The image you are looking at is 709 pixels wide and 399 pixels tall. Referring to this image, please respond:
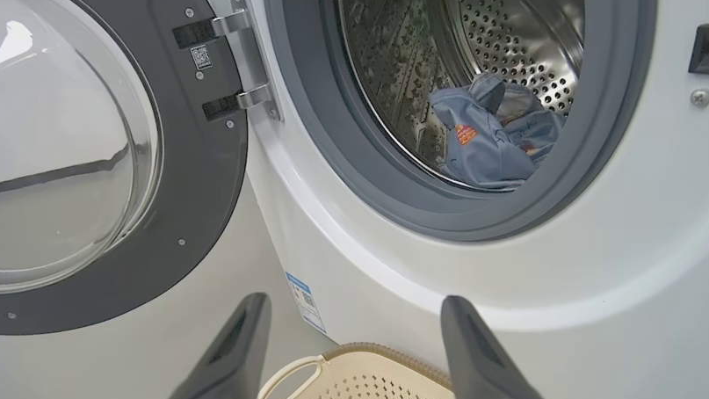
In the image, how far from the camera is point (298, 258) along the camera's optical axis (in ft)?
1.966

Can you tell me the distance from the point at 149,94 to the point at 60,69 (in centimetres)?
7.5

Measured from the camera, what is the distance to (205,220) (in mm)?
495

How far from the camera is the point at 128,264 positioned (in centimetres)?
47.5

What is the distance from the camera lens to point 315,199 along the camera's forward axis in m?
0.502

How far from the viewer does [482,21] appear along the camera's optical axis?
22.18 inches

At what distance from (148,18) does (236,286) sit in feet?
1.897

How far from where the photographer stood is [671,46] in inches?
8.00

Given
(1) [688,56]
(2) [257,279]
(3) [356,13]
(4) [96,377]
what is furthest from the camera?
(2) [257,279]

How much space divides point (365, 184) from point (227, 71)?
18.3 centimetres

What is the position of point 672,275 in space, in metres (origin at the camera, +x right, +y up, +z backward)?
(0.175, -0.042, -0.234)

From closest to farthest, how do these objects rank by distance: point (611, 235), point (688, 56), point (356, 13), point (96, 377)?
1. point (688, 56)
2. point (611, 235)
3. point (356, 13)
4. point (96, 377)

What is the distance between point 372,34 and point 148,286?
1.284 ft

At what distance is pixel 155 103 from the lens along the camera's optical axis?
417mm

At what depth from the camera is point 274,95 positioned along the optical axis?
467 mm

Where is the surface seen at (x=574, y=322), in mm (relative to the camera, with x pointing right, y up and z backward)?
(155, -87, -297)

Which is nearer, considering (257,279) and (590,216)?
(590,216)

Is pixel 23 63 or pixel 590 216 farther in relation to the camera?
pixel 23 63

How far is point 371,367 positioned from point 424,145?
0.264 m

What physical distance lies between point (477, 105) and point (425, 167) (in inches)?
3.26

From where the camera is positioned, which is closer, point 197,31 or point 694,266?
point 694,266

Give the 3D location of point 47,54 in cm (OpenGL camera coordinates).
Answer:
(-26.6, 12.6, -36.9)

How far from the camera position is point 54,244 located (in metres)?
0.440
